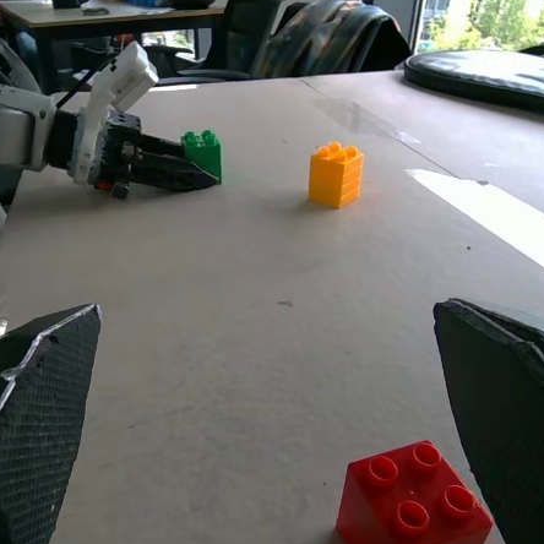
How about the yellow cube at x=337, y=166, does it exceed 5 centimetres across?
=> no
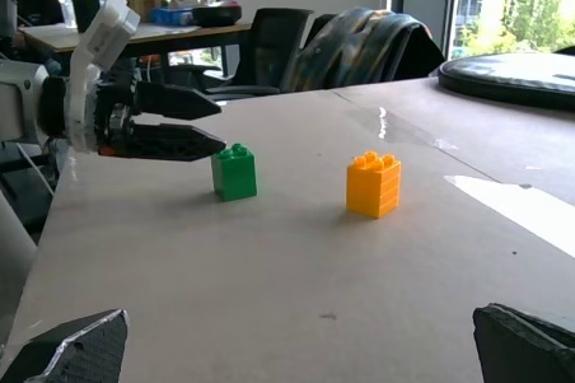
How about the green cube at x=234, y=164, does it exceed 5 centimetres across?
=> no
